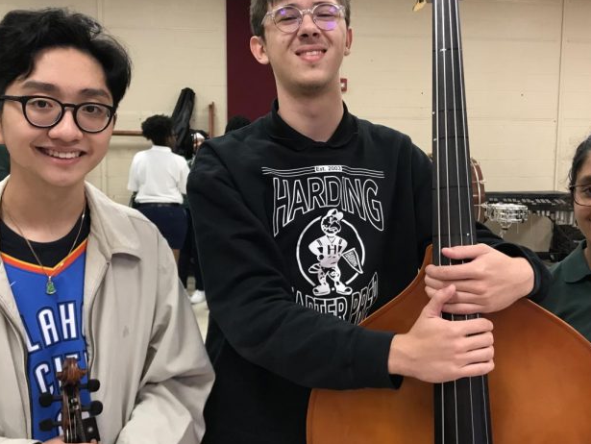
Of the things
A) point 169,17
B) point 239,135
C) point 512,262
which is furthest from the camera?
point 169,17

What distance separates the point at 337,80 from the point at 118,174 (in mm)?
6428

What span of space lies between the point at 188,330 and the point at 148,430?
0.21 m

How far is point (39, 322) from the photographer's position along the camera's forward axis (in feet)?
3.81

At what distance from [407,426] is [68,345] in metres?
0.64

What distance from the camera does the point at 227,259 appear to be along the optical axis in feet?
3.81

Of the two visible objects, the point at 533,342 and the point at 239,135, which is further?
the point at 239,135

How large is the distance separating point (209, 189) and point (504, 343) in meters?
0.62

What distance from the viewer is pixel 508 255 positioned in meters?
1.19

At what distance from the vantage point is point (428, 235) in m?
1.33

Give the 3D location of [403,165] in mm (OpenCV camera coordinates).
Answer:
(241, -126, 1370)

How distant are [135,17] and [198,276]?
3280mm

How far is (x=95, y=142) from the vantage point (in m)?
1.17

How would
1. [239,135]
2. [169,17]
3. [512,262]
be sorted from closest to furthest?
[512,262] → [239,135] → [169,17]

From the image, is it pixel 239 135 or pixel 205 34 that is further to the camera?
pixel 205 34

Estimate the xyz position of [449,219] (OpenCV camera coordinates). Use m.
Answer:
(0.27, 0.00, 1.09)

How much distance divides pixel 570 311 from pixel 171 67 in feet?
21.0

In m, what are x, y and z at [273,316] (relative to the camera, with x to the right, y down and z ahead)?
(-0.04, 0.16, 1.08)

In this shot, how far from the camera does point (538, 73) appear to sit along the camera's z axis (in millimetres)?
7668

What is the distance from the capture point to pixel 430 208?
4.43 feet

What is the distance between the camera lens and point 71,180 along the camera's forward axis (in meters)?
1.14

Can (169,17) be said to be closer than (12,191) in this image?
No

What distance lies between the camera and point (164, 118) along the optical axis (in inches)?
209
